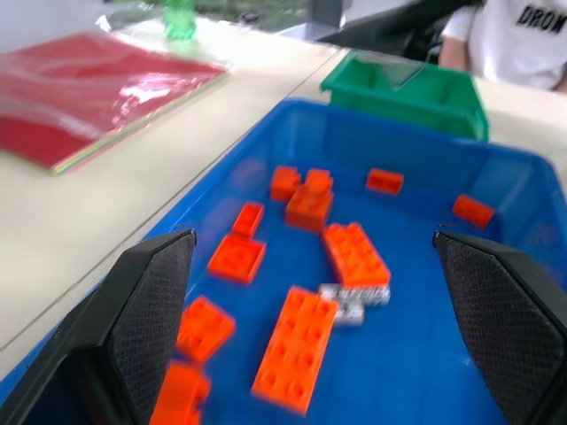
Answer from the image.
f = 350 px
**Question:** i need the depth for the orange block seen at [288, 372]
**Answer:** 18.1 cm

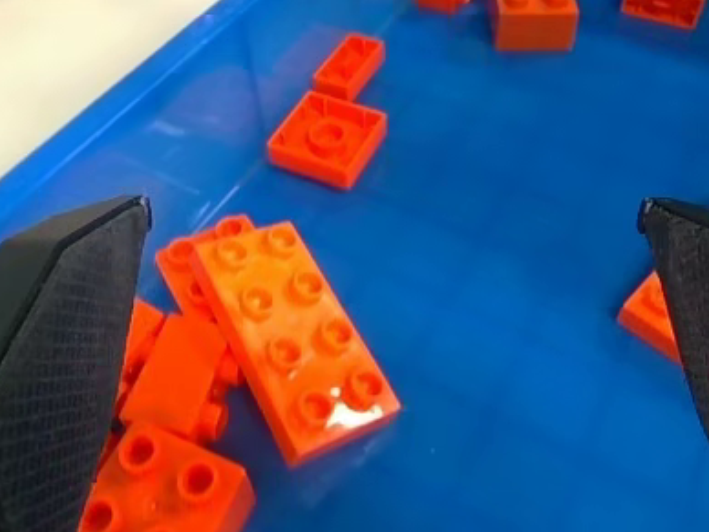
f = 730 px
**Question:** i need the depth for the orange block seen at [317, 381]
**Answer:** 17.6 cm

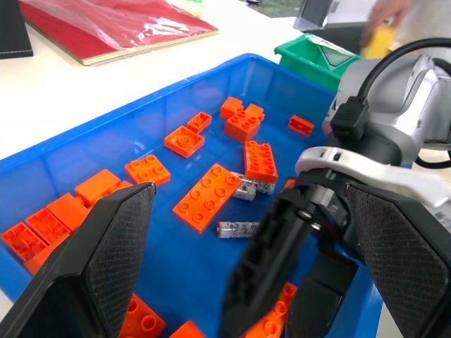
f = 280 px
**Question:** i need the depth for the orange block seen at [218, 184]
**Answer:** 24.6 cm

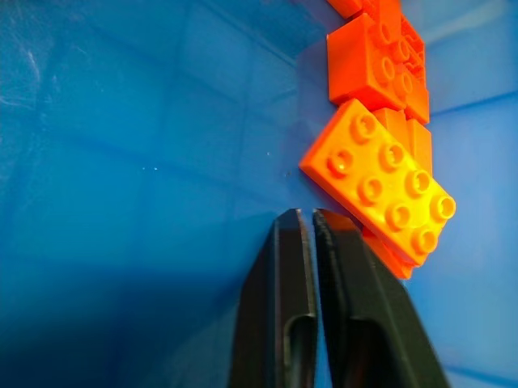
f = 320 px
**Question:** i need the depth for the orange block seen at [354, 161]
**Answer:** 11.1 cm

